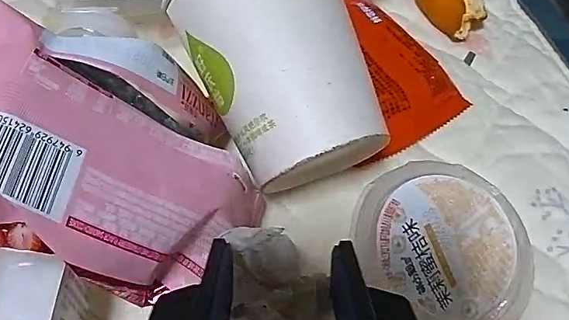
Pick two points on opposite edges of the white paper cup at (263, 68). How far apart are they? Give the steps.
Real span ≈ 5.9 cm
Endpoints: (210, 96), (350, 24)
Span in pixels = √((350 − 210)² + (96 − 24)²) = 157 px
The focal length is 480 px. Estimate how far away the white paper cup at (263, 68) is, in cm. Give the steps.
Distance from the camera = focal length × real span ÷ span in pixels = 480 × 5.9 ÷ 157 = 18.0 cm
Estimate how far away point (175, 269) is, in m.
0.14
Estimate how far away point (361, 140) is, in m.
0.16
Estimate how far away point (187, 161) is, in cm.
14.7
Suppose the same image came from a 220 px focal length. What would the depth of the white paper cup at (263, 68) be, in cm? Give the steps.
Distance from the camera = focal length × real span ÷ span in pixels = 220 × 5.9 ÷ 157 = 8.3 cm
